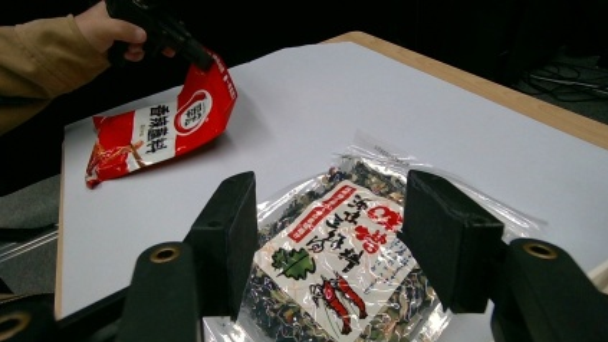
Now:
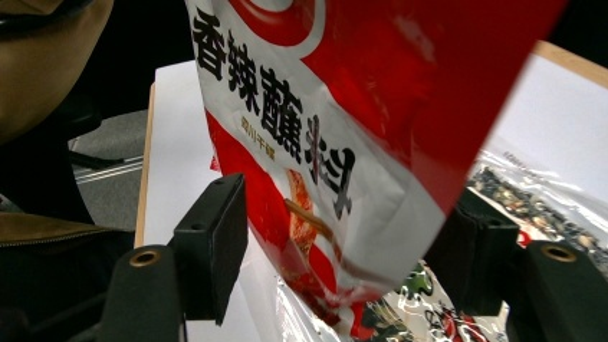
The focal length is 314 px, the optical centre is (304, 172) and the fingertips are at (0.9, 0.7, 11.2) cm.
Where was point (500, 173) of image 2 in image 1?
[370, 163]
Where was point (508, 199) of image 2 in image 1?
[374, 183]
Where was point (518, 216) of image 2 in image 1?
[381, 195]
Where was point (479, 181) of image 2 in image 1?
[354, 174]
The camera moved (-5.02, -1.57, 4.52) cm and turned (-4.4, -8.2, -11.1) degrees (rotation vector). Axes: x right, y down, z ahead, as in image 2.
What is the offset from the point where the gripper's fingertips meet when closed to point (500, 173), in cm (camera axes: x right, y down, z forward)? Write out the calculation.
Match in image 1: (370, 163)
Lens distortion: small
Without the rotation = (370, 163) rotated by (4.4, 8.2, 11.1) degrees = (422, 156)
Disparity in x = 422 - 500 = -78 px
Pixels from centre = 422 - 304 = 118 px
Depth = (focal length · move right - pixels from centre · move ahead) / disparity = (314 · (-5.02) - 118 · 4.52) / (-78) = (-1576.28 - 533.36) / (-78) = -2109.64 / (-78) = 27.0 cm
Right of the camera ≈ 17.0 cm
Down from the camera ≈ 0.1 cm
From the fingertips = (right, down, depth) - fingertips = (17.0, 0.1, 27.0) - (0.9, 0.7, 11.2) = (16.1, -0.6, 15.8) cm
Between the fingers? no
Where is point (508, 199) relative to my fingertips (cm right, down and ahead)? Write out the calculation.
Match in image 1: (374, 183)
Lens distortion: small
Without the rotation = (374, 183) rotated by (4.4, 8.2, 11.1) degrees = (421, 177)
Disparity in x = 421 - 508 = -87 px
Pixels from centre = 421 - 304 = 117 px
Depth = (focal length · move right - pixels from centre · move ahead) / disparity = (314 · (-5.02) - 117 · 4.52) / (-87) = (-1576.28 - 528.84) / (-87) = -2105.12 / (-87) = 24.2 cm
Right of the camera = (x - centre x) · depth / focal length = (508 - 304) · 24.2 / 314 = 15.7 cm
Down from the camera = (y - centre y) · depth / focal length = (199 - 172) · 24.2 / 314 = 2.1 cm
From the fingertips = (right, down, depth) - fingertips = (15.7, 2.1, 24.2) - (0.9, 0.7, 11.2) = (14.8, 1.4, 13.0) cm
Between the fingers? no
